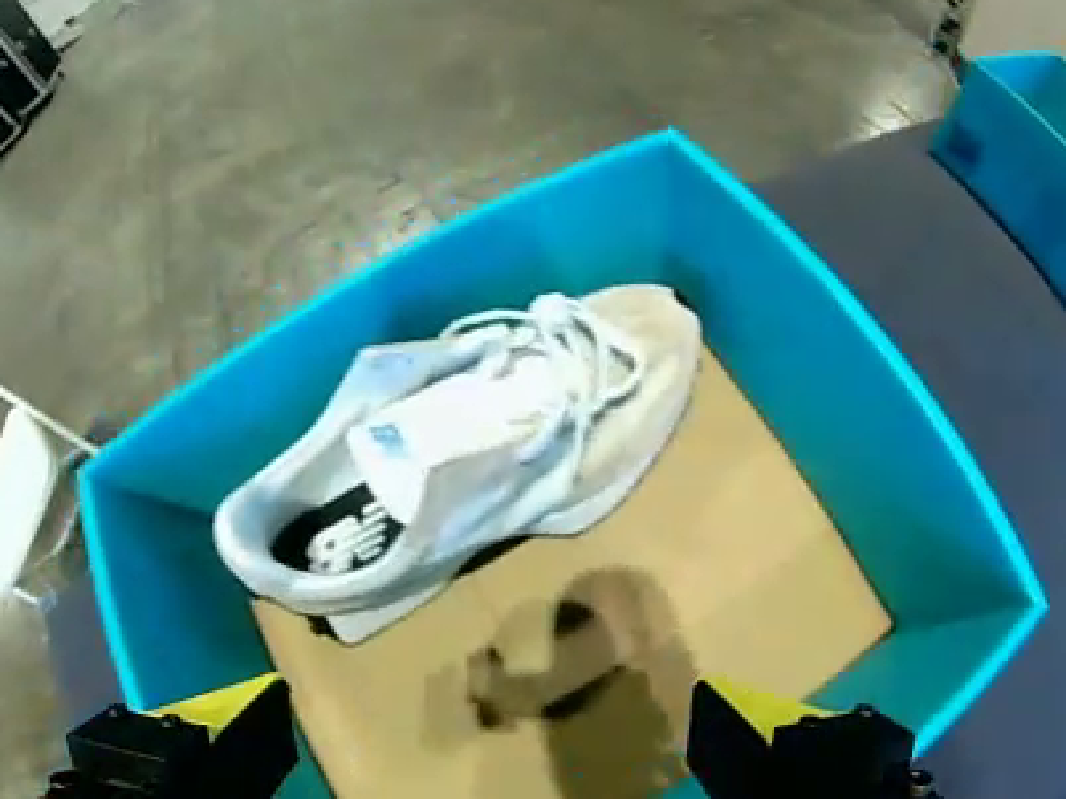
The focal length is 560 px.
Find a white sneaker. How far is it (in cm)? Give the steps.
Location: (483, 434)
Opposite edges: (413, 344), (507, 537)
Size in pixels = sqrt((507 - 413)**2 + (537 - 344)**2) = 215 px
Physical size ~ 10.4 cm
Depth = focal length * physical size / size in pixels = 560 * 10.4 / 215 = 27.1 cm
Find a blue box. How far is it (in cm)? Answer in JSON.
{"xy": [643, 213], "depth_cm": 29.0}
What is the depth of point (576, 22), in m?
1.736
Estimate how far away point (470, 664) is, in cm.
31.5
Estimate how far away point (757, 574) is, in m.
0.304
